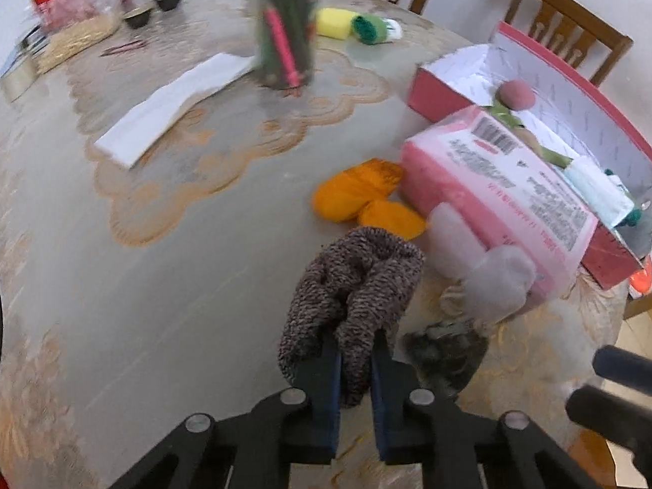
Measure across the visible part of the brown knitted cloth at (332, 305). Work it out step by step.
Physical size ~ 4.3 cm
Endpoints: (295, 291), (396, 331)
Size in the image = sqrt((396 - 295)**2 + (331 - 291)**2) = 109 px
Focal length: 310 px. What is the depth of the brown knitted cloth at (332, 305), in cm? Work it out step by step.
Distance from the camera = focal length * physical size / size in the image = 310 * 4.3 / 109 = 12.2 cm
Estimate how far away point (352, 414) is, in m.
0.159
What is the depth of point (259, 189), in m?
0.213
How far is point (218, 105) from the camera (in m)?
0.248
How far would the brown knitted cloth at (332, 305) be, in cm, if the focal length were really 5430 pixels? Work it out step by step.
Distance from the camera = focal length * physical size / size in the image = 5430 * 4.3 / 109 = 214.2 cm
